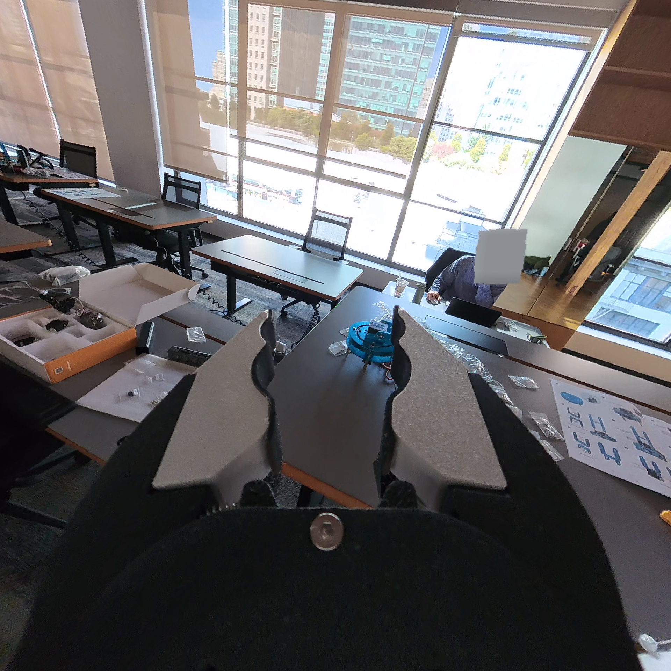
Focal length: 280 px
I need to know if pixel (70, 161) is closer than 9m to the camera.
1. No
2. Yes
2
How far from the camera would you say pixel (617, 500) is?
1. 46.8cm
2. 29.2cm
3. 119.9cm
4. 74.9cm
1
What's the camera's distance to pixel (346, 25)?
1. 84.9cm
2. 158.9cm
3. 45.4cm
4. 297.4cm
4
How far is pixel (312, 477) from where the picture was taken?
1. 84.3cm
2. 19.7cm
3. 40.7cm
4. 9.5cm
3
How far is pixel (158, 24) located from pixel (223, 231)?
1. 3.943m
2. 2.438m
2
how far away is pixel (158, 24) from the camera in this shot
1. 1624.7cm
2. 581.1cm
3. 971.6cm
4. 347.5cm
4
